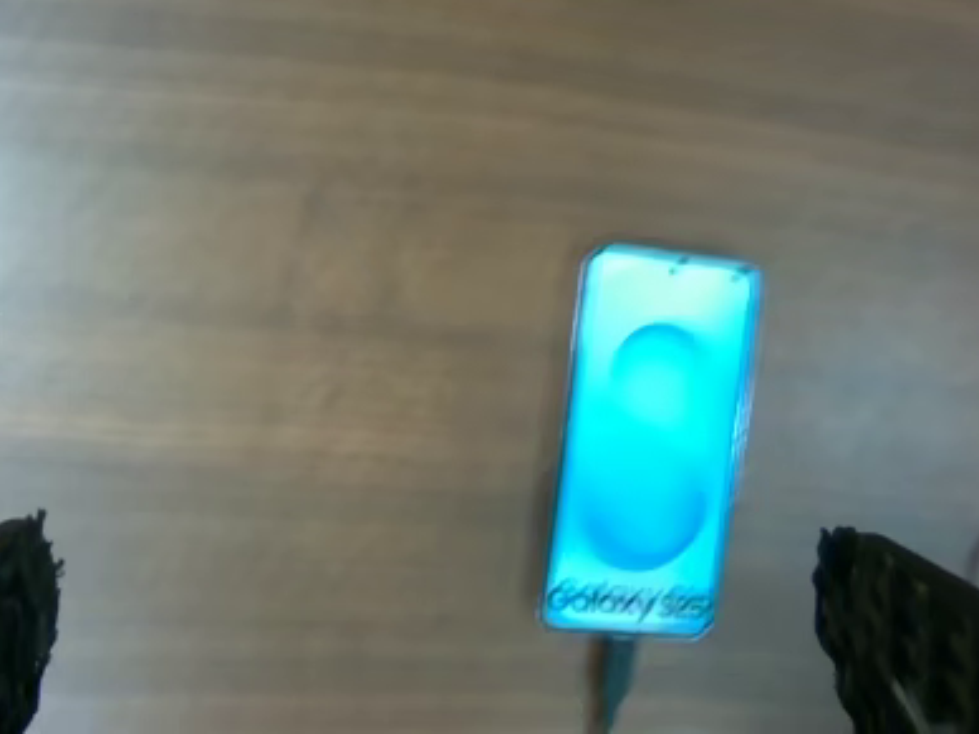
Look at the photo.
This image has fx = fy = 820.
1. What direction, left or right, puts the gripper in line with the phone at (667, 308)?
right
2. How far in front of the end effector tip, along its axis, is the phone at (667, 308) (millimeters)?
205
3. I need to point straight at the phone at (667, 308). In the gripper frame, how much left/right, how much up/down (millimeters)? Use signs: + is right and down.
82, 74
